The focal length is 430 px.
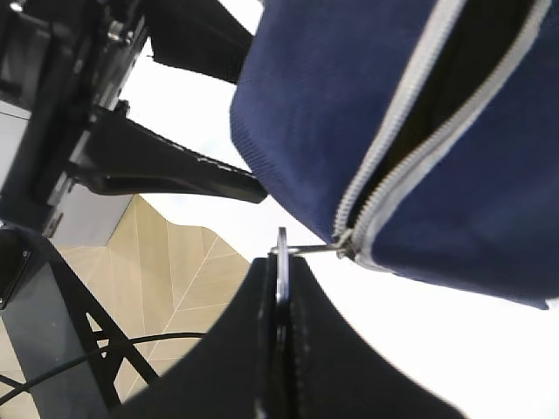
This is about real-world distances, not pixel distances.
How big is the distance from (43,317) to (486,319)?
61.7cm

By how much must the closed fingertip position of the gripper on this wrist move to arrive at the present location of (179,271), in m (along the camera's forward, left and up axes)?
(1.397, 0.360, -0.249)

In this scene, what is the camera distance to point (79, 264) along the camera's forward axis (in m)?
1.86

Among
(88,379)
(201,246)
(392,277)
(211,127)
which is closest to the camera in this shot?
(392,277)

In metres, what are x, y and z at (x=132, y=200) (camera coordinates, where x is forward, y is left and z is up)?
(1.711, 0.594, -0.027)

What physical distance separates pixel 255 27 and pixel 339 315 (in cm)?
37.8

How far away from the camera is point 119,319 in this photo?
5.525 feet

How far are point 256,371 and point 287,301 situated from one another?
0.03 m

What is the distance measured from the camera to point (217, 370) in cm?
6.7

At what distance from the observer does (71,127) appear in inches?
6.32

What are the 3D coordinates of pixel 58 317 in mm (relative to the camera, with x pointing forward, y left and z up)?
(630, 325, -180)

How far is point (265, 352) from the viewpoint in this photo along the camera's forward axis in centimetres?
7.3

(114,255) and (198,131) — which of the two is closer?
(198,131)

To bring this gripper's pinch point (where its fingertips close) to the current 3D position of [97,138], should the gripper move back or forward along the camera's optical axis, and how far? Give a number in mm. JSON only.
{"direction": "forward", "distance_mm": 41}

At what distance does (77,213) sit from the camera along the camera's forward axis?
5.402 feet

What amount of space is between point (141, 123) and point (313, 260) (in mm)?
255

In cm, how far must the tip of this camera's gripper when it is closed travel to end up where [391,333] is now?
23.3

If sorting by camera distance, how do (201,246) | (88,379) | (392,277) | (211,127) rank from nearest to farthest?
(392,277)
(211,127)
(88,379)
(201,246)

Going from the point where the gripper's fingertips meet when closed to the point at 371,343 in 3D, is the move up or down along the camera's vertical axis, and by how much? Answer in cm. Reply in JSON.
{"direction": "down", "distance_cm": 9.0}

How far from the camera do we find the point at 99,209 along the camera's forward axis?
1.70m

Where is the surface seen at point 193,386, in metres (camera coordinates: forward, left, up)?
(0.063, 0.013, -0.028)

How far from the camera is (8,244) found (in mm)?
644

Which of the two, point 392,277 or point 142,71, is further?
point 142,71

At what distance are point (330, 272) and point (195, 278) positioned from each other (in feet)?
3.86

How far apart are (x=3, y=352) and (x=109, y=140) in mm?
1943

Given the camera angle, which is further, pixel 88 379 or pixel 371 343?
pixel 88 379

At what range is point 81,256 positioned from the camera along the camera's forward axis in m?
1.86
